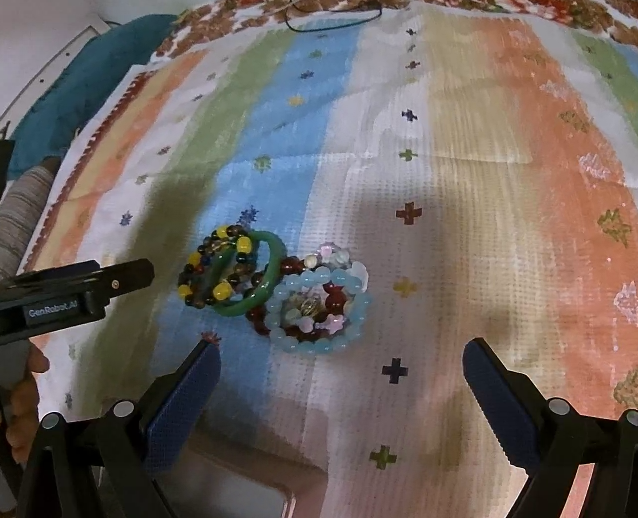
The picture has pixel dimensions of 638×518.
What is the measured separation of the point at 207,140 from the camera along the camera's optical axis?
35.3 cm

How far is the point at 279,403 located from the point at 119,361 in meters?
0.17

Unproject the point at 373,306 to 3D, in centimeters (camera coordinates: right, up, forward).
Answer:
(3.6, -3.1, 20.1)

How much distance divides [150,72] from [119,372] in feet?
2.41

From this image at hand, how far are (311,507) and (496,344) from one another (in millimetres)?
150

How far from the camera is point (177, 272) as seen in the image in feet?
0.88

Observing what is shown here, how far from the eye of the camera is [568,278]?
0.17m

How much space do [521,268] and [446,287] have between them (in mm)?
59

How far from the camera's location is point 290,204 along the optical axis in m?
0.26

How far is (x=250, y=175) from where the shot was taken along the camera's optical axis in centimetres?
29.5

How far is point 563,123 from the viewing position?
225 mm

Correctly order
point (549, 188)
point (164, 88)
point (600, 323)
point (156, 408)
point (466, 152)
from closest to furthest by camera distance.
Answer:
point (156, 408) < point (600, 323) < point (549, 188) < point (466, 152) < point (164, 88)

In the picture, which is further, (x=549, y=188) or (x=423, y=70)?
(x=423, y=70)

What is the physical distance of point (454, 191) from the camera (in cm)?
22.1

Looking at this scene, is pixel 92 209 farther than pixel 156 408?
Yes

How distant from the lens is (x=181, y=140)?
14.65 inches

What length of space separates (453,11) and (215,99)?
448 millimetres

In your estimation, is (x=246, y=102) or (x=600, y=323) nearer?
(x=600, y=323)

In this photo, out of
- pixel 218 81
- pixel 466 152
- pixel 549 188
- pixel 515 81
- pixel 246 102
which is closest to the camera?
pixel 549 188

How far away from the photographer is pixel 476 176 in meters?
0.22

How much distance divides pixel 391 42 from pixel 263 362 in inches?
17.15

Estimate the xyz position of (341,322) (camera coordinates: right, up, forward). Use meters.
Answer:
(0.014, -0.042, 0.201)

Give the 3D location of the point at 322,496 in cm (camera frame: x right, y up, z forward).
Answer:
(-0.2, -14.3, 14.6)
